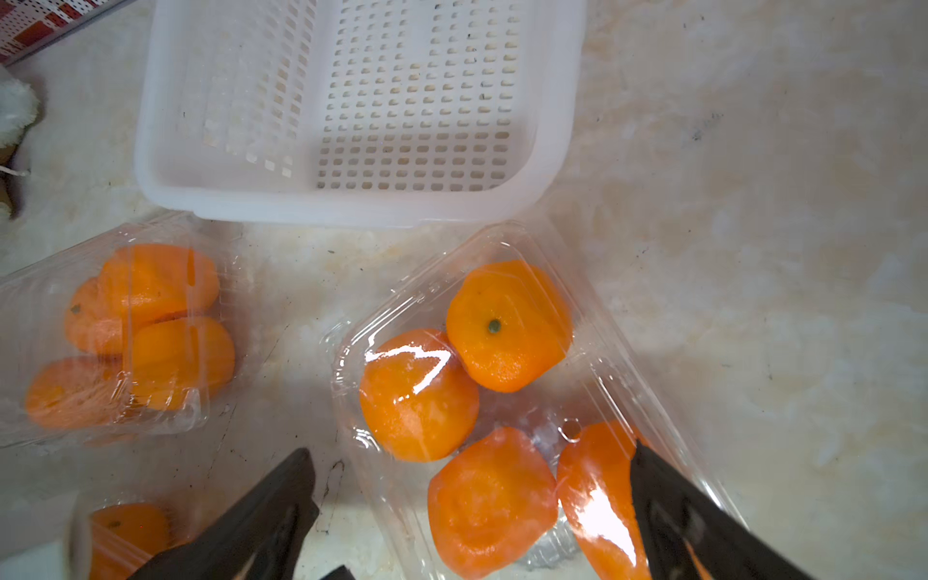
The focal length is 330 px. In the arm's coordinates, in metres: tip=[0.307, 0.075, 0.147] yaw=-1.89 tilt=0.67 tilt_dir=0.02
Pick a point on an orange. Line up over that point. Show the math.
Orange: pixel (510, 329)
Where the gripper would land: (520, 395)
Error right in the image ≈ 0.001 m
Error up in the image ≈ 0.041 m
Image right, in the arm's axes = (cos(yaw), sin(yaw)) = (cos(-1.89), sin(-1.89)) = (-0.314, -0.949)
Image up, in the arm's axes = (-sin(yaw), cos(yaw)) = (0.949, -0.314)
Move = error right * image right + error up * image up = 0.001 * (-0.314, -0.949) + 0.041 * (0.949, -0.314) = (0.039, -0.014) m
New position = tip + move = (0.307, 0.075) + (0.039, -0.014) = (0.346, 0.061) m
Length of the move = sqrt(0.039^2 + (-0.014)^2) = 0.041 m
Lined up before the move (within 0.02 m)? 0.041 >= 0.02, so no
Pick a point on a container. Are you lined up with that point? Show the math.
Container: pixel (594, 389)
Where the gripper would land: (520, 395)
Error right in the image ≈ 0.050 m
Error up in the image ≈ 0.006 m
Image right, in the arm's axes = (cos(yaw), sin(yaw)) = (cos(-1.89), sin(-1.89)) = (-0.314, -0.949)
Image up, in the arm's axes = (-sin(yaw), cos(yaw)) = (0.949, -0.314)
Move = error right * image right + error up * image up = 0.050 * (-0.314, -0.949) + 0.006 * (0.949, -0.314) = (-0.010, -0.049) m
New position = tip + move = (0.307, 0.075) + (-0.010, -0.049) = (0.297, 0.026) m
Length of the move = sqrt((-0.010)^2 + (-0.049)^2) = 0.050 m
Lined up (within 0.02 m)? 0.050 >= 0.02, so no
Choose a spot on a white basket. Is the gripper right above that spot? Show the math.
White basket: pixel (384, 113)
Where the gripper would land: (520, 395)
Error right in the image ≈ -0.112 m
Error up in the image ≈ 0.219 m
Image right, in the arm's axes = (cos(yaw), sin(yaw)) = (cos(-1.89), sin(-1.89)) = (-0.314, -0.949)
Image up, in the arm's axes = (-sin(yaw), cos(yaw)) = (0.949, -0.314)
Move = error right * image right + error up * image up = -0.112 * (-0.314, -0.949) + 0.219 * (0.949, -0.314) = (0.243, 0.038) m
New position = tip + move = (0.307, 0.075) + (0.243, 0.038) = (0.550, 0.113) m
Length of the move = sqrt(0.243^2 + 0.038^2) = 0.246 m
Lined up (within 0.02 m)? 0.246 >= 0.02, so no
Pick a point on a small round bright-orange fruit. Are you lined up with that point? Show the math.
Small round bright-orange fruit: pixel (420, 395)
Where the gripper would land: (520, 395)
Error right in the image ≈ -0.052 m
Error up in the image ≈ 0.006 m
Image right, in the arm's axes = (cos(yaw), sin(yaw)) = (cos(-1.89), sin(-1.89)) = (-0.314, -0.949)
Image up, in the arm's axes = (-sin(yaw), cos(yaw)) = (0.949, -0.314)
Move = error right * image right + error up * image up = -0.052 * (-0.314, -0.949) + 0.006 * (0.949, -0.314) = (0.022, 0.047) m
New position = tip + move = (0.307, 0.075) + (0.022, 0.047) = (0.329, 0.122) m
Length of the move = sqrt(0.022^2 + 0.047^2) = 0.052 m
Lined up (within 0.02 m)? 0.052 >= 0.02, so no
